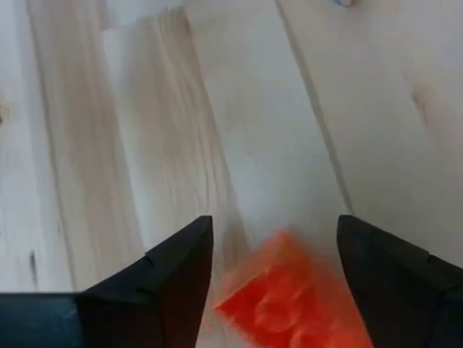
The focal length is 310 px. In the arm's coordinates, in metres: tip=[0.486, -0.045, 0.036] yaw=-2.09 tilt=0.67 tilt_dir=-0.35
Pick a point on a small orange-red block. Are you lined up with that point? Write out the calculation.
Small orange-red block: pixel (286, 300)
Spot straight below the gripper: (277, 238)
Offset right in the picture ≈ 0.004 m
Offset up in the picture ≈ -0.024 m
Picture right, in the arm's axes = (cos(yaw), sin(yaw)) = (cos(-2.09), sin(-2.09)) = (-0.496, -0.868)
Picture up, in the arm's axes = (-sin(yaw), cos(yaw)) = (0.868, -0.496)
Move = offset right × picture right + offset up × picture up = 0.004 × (-0.496, -0.868) + (-0.024) × (0.868, -0.496) = (-0.023, 0.008) m
New position = tip + move = (0.486, -0.045) + (-0.023, 0.008) = (0.463, -0.037) m
Distance to move = √((-0.023)² + 0.008²) = 0.024 m
Lined up (within 0.02 m)? 0.024 ≥ 0.02, so no
